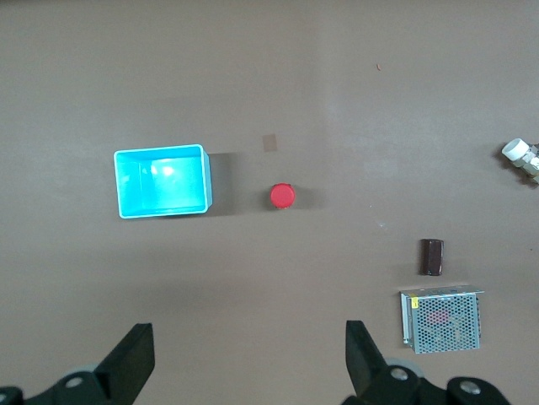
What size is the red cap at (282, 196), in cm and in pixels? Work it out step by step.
Actual size ≈ 3.8 cm
Opposite edges: (270, 196), (295, 196)
Size in pixels = 295 - 270 = 25 px
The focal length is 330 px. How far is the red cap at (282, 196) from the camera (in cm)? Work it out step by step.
Depth = focal length × actual size / size in pixels = 330 × 3.8 / 25 = 50.2 cm
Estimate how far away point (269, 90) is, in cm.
57.4
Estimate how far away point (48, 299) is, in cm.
60.4
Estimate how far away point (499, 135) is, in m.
0.566
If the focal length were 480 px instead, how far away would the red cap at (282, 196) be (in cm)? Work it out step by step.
Depth = focal length × actual size / size in pixels = 480 × 3.8 / 25 = 73.0 cm
